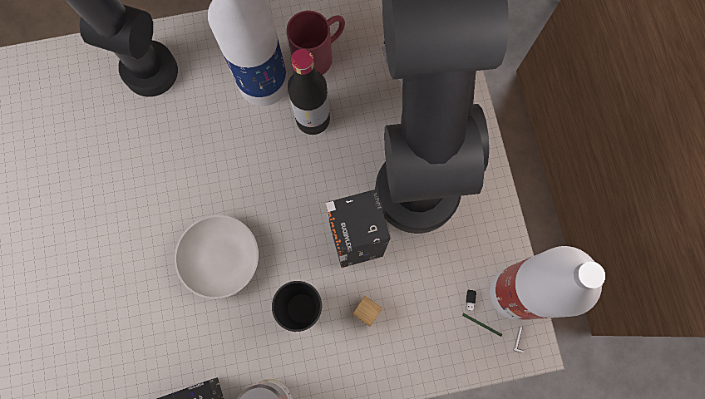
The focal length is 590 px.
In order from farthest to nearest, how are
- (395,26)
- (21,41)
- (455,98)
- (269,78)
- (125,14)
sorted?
(21,41), (269,78), (125,14), (455,98), (395,26)

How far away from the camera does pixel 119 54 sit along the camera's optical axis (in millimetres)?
924

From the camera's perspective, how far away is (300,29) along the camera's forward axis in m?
1.008

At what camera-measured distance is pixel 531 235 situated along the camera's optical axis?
1606 millimetres

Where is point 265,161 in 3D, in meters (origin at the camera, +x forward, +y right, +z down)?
(1.016, -0.150, -0.065)

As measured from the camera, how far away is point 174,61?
3.376 feet

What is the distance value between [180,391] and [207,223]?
0.873 feet

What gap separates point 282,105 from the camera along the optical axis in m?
1.039

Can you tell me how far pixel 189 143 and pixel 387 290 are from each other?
424 mm

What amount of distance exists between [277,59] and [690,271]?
2.669 ft

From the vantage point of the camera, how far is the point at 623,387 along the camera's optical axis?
4.983 ft

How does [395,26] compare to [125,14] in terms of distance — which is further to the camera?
[125,14]

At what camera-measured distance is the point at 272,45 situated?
870 millimetres

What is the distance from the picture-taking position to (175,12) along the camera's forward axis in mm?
1752

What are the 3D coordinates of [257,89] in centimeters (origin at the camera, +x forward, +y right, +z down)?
(96.6, -15.6, -18.1)

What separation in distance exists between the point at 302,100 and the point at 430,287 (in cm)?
36.7

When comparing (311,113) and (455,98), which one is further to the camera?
(311,113)
